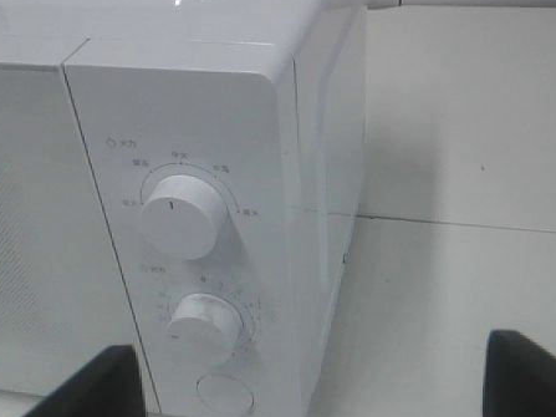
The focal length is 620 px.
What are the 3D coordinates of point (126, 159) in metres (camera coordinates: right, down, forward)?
(-0.069, -0.022, 0.287)

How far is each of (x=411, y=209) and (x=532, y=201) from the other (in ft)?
0.391

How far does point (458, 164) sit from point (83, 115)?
461mm

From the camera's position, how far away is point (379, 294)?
498 millimetres

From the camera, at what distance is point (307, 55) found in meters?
0.306

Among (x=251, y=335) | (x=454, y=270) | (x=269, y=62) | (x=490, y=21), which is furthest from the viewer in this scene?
(x=490, y=21)

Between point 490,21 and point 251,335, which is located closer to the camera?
point 251,335

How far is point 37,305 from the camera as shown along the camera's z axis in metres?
0.369

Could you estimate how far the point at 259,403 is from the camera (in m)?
0.372

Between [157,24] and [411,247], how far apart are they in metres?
0.322

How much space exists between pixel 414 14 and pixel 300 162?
30.94 inches

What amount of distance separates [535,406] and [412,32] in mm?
910

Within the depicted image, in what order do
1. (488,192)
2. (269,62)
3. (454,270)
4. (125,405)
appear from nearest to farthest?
(125,405) → (269,62) → (454,270) → (488,192)

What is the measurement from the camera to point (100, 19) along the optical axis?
1.018 feet

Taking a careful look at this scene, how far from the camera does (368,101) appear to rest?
0.769m

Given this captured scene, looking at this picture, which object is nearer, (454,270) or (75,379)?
(75,379)

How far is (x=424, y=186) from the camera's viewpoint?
619 millimetres

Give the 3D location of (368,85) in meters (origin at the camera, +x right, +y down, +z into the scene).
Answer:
(0.118, -0.159, 0.805)

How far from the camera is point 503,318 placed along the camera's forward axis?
47.2 cm

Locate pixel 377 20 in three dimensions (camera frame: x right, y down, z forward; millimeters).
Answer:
(158, -298, 991)

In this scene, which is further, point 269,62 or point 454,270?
point 454,270

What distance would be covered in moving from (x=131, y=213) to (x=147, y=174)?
1.08 inches

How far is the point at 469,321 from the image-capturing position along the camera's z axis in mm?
469
